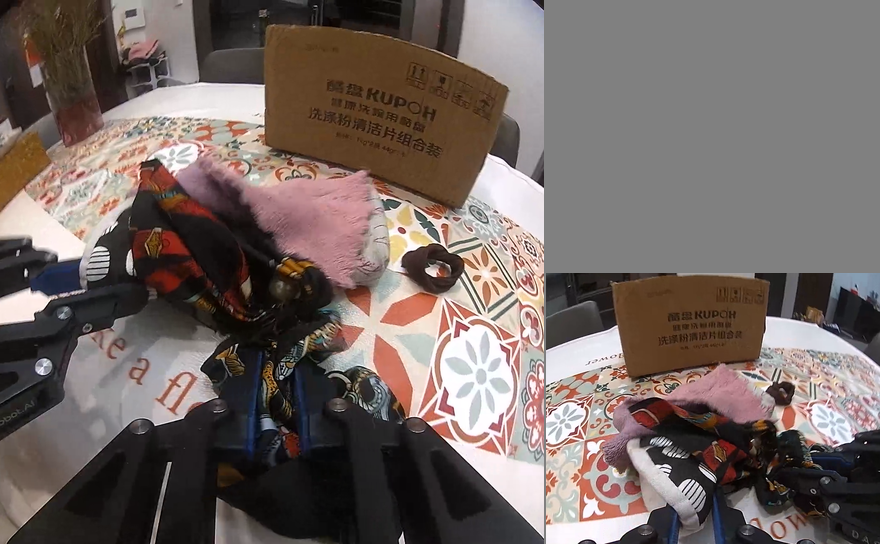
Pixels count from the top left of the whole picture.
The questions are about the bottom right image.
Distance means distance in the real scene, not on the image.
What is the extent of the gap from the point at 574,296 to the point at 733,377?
1.495 m

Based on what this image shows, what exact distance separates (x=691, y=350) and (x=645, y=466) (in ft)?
0.745

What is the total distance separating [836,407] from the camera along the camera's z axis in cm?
27.7

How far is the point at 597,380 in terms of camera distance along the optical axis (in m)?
0.292

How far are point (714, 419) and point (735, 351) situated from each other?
0.230 metres

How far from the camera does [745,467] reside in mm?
143

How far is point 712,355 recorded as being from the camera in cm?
31.4

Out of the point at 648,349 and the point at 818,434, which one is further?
the point at 648,349

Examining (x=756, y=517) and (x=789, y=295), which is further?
(x=789, y=295)

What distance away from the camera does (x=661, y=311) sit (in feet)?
0.779

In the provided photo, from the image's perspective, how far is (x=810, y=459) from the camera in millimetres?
141

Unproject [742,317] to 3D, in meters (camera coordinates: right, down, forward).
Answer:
(0.049, -0.146, 0.287)

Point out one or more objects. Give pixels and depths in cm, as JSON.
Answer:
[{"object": "patterned scarf", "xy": [698, 449], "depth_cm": 11.2}]

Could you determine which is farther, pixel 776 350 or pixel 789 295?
pixel 789 295

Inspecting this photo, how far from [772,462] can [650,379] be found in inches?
8.50

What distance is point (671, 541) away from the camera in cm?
6.6

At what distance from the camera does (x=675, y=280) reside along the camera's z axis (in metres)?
0.216

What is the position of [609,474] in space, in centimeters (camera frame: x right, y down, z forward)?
(-9.9, 6.1, 16.3)
